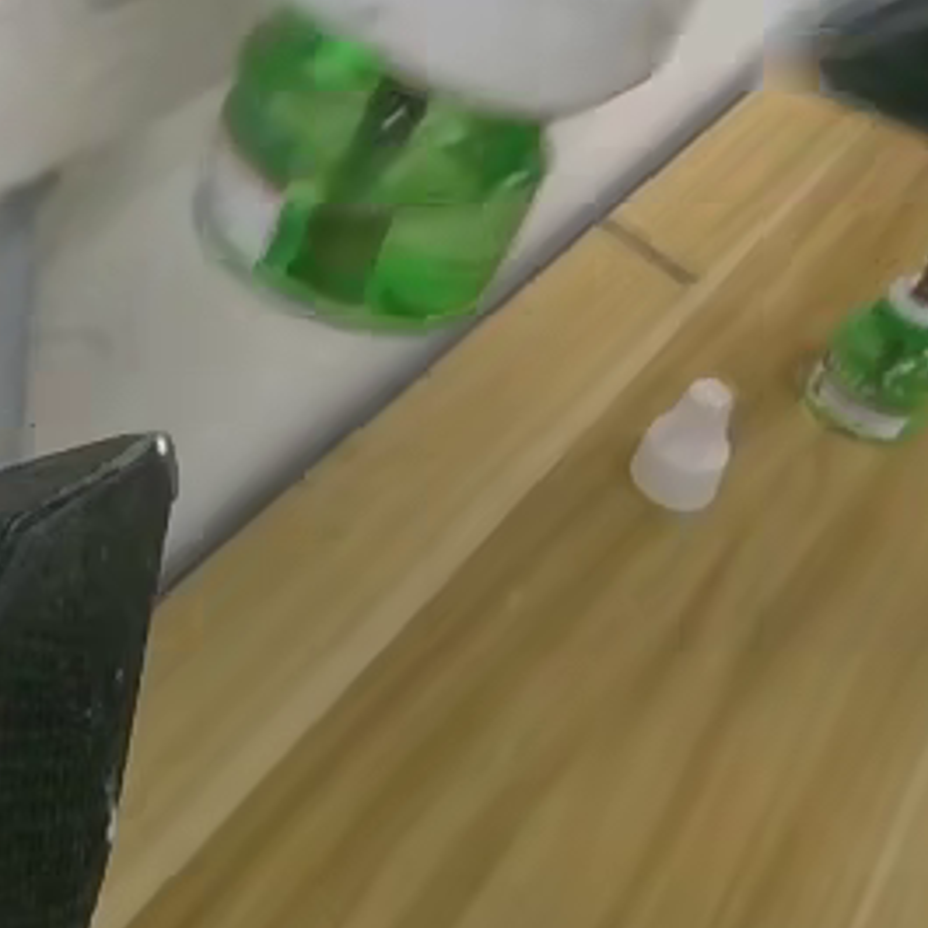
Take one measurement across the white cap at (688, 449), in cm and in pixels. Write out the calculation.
Physical size ≈ 4.2 cm
Edges: (663, 501), (722, 382)
Size in pixels = sqrt((722 - 663)^2 + (501 - 382)^2) = 133 px
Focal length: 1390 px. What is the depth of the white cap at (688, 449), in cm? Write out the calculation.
Distance = focal length * physical size / size in pixels = 1390 * 4.2 / 133 = 43.9 cm
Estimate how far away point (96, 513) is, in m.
0.087
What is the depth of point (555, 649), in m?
0.377
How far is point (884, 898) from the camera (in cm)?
34.1
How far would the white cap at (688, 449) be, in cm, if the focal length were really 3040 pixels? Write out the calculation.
Distance = focal length * physical size / size in pixels = 3040 * 4.2 / 133 = 96.0 cm
